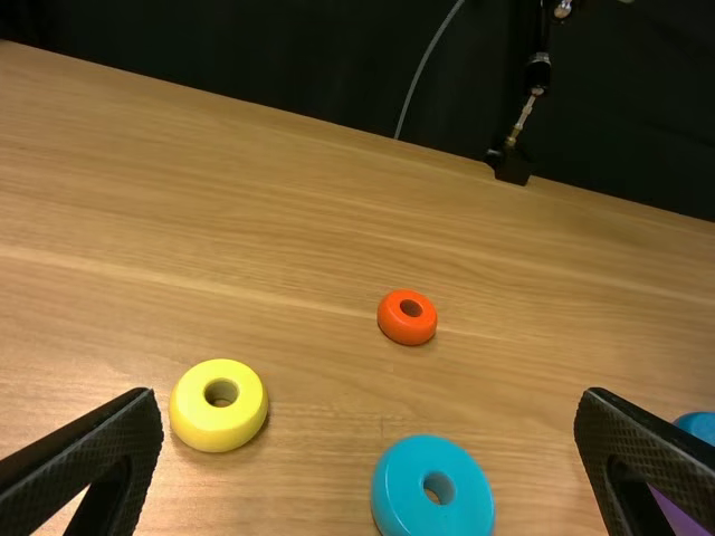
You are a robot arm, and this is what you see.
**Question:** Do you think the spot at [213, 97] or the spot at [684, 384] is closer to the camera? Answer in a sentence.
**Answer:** Of the spot at [213, 97] and the spot at [684, 384], the shallower in depth is the spot at [684, 384].

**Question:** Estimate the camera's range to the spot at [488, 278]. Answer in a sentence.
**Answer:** Looking through the camera, the spot at [488, 278] is about 40.2 cm away.

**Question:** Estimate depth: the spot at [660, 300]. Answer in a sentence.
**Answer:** The spot at [660, 300] has a depth from the camera of 45.6 cm.

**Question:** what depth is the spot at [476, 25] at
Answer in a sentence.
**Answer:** Seen from the camera, the spot at [476, 25] lies at a depth of 59.3 cm.

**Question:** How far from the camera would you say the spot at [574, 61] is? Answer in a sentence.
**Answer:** From the viewpoint of this photo, the spot at [574, 61] is 64.1 cm away.

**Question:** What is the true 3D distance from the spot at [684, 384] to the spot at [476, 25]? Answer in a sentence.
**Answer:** A string stretched from the spot at [684, 384] to the spot at [476, 25] would measure 50.0 cm.

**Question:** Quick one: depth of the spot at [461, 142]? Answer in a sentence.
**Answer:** The distance from the camera to the spot at [461, 142] is 68.0 cm.

